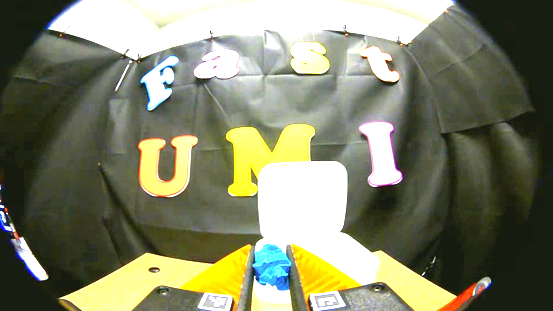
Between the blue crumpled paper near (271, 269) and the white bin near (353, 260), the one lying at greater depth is the white bin.
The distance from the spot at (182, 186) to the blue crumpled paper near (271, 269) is 64.7 centimetres.
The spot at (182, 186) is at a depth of 63.7 centimetres.
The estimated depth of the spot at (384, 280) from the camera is 39.8 centimetres.
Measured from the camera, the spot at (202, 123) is 69.6 centimetres away.
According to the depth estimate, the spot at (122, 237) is 55.8 centimetres from the camera.
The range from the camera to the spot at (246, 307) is 5.6 centimetres.
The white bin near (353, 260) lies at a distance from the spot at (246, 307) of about 28.8 centimetres.
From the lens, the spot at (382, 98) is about 71.4 centimetres away.
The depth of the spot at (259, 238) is 61.3 centimetres.
